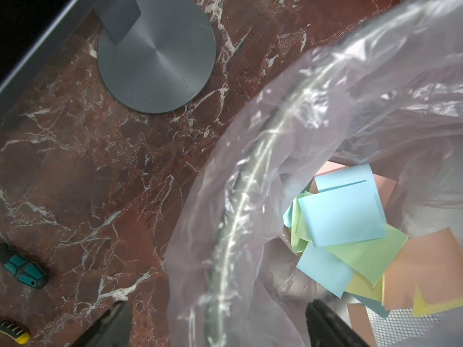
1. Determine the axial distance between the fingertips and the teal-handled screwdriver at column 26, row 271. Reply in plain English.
Moving straight along its axis, the tool tip reaches the level of the teal-handled screwdriver at column 26, row 271 after 17 cm.
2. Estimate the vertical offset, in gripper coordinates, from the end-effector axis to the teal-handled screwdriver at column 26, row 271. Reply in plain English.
The up/down offset of the teal-handled screwdriver at column 26, row 271 from the tool axis, in gripper coordinates, is 16 cm down.
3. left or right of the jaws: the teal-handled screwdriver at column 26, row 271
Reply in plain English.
Measured against the claw, the teal-handled screwdriver at column 26, row 271 lies left.
